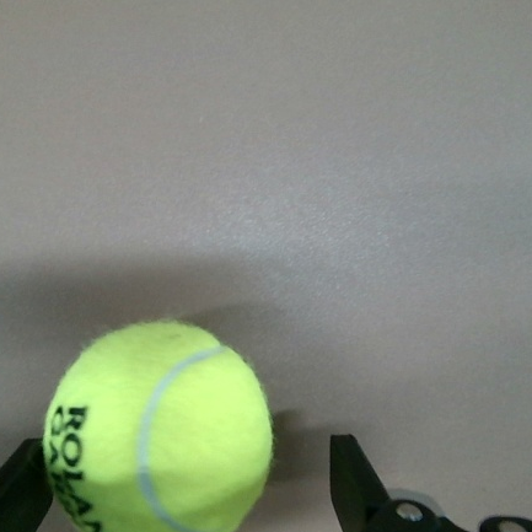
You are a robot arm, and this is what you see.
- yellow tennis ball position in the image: <159, 442>
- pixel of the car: not in view
